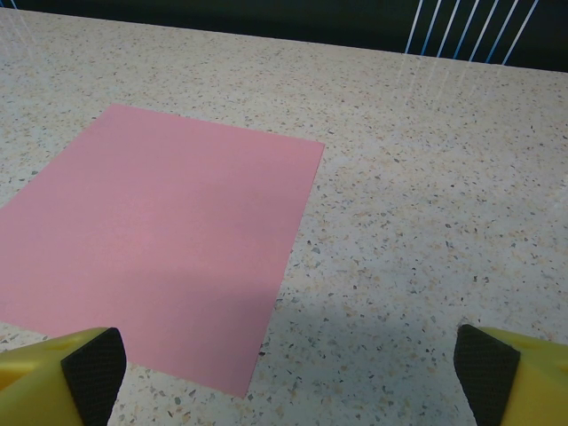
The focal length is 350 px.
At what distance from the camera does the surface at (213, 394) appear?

15.9 cm

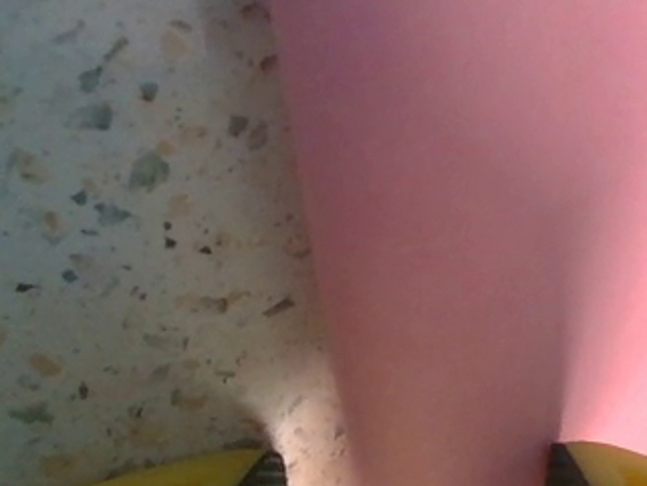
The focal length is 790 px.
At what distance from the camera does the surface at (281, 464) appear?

9.4 cm

